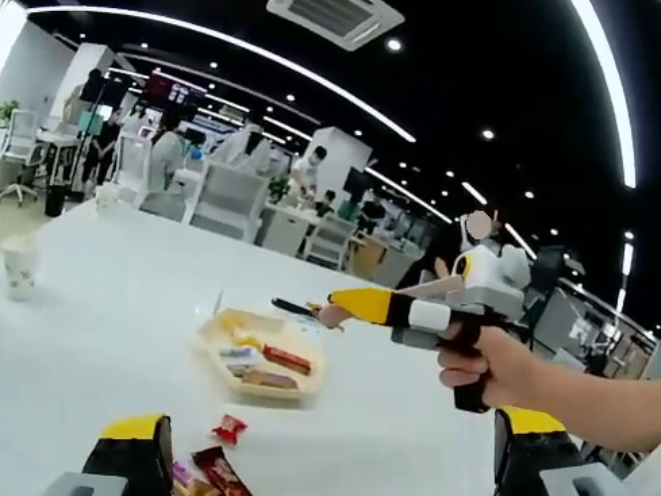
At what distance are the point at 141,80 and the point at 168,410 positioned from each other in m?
6.543

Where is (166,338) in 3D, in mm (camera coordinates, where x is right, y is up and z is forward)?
(-246, -129, 363)

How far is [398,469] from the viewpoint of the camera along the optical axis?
11.57 inches

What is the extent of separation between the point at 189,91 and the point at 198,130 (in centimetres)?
388.3

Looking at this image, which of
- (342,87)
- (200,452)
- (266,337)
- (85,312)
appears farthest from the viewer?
(342,87)

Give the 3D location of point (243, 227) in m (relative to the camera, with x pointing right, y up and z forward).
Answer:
(-0.582, 0.145, 1.876)

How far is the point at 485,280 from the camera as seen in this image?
0.762 feet

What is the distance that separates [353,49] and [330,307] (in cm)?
276.0

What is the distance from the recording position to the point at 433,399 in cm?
52.2

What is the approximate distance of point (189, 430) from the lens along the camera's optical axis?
0.773ft

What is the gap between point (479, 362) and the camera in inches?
8.48

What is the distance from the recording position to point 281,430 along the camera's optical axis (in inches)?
11.80

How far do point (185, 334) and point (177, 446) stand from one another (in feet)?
0.703

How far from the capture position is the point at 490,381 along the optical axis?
216 mm

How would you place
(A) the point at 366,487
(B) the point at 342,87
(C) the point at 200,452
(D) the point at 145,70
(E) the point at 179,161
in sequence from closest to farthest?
(C) the point at 200,452, (A) the point at 366,487, (E) the point at 179,161, (B) the point at 342,87, (D) the point at 145,70

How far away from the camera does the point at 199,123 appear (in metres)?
5.507

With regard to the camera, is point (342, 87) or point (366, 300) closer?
point (366, 300)

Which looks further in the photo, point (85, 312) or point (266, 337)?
point (266, 337)

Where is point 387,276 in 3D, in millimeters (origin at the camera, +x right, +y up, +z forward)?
(997, -489, 4950)

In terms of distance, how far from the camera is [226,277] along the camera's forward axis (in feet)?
2.243

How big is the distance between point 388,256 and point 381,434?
15.260 feet

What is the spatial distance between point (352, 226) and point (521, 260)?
10.310ft

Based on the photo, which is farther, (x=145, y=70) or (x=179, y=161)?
(x=145, y=70)
